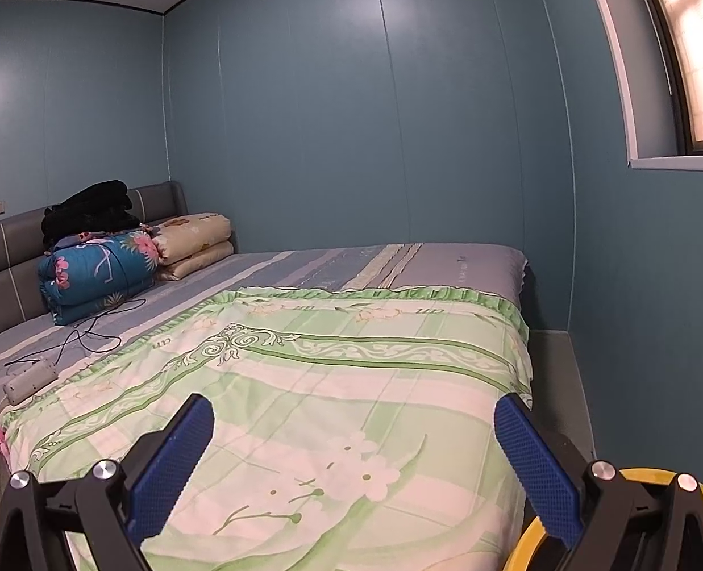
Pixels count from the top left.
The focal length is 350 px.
- Identify whichever of the spot at [448, 536] and the spot at [582, 358] lies farther from the camera.
- the spot at [582, 358]
- I'd like to know which is nearer the camera: the spot at [233, 561] or the spot at [163, 421].
- the spot at [233, 561]
- Looking at this photo, is the spot at [439, 228] or the spot at [539, 222] farther from where the picture was taken?
- the spot at [439, 228]
- How far does the spot at [464, 88] lie from the point of view of this shot in m?
- about 1.46 m
- Please give distance of the spot at [233, 561] from the spot at [163, 421]. (in m)
- about 0.34 m
- In three-dimensional space, how far apart are the spot at [539, 222] and the spot at [582, 358] in m?
- about 0.68 m
